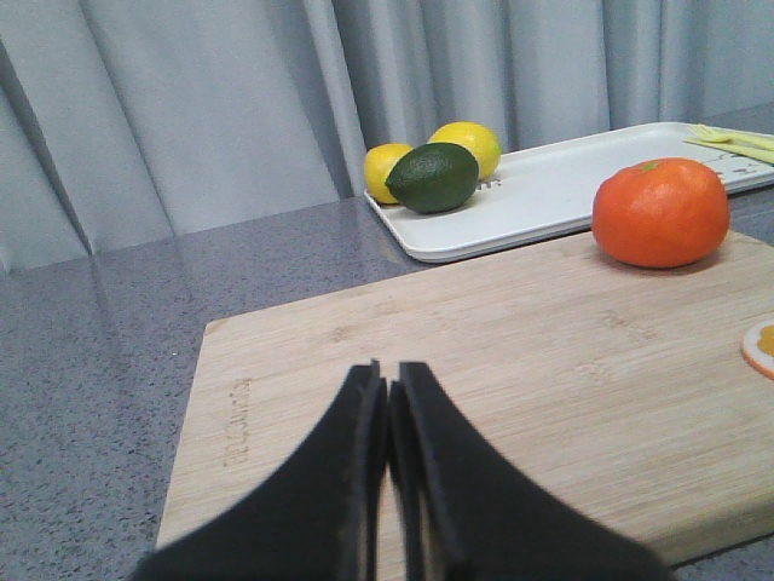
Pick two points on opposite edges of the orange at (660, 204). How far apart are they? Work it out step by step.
Actual size ≈ 6.0 cm
Opposite edges: (660, 159), (660, 266)
Size in the image = 266 - 159 = 107 px
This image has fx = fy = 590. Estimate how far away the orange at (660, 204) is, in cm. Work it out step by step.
Distance from the camera = focal length * actual size / size in the image = 590 * 6.0 / 107 = 33.1 cm
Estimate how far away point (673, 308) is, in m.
0.292
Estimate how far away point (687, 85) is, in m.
0.766
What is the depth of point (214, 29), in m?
0.606
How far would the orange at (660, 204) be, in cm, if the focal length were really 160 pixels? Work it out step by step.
Distance from the camera = focal length * actual size / size in the image = 160 * 6.0 / 107 = 9.0 cm
